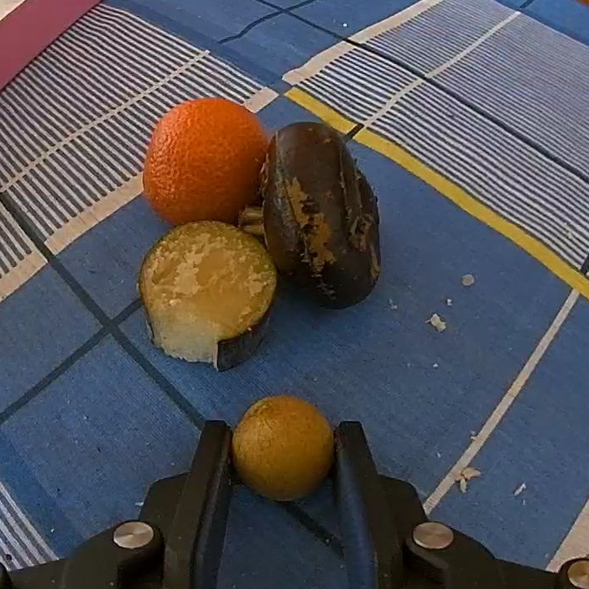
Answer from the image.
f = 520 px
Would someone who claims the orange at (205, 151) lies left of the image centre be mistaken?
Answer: no
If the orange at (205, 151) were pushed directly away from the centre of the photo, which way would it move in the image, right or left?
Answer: left
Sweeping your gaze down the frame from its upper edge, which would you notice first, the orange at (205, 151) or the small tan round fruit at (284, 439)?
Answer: the orange
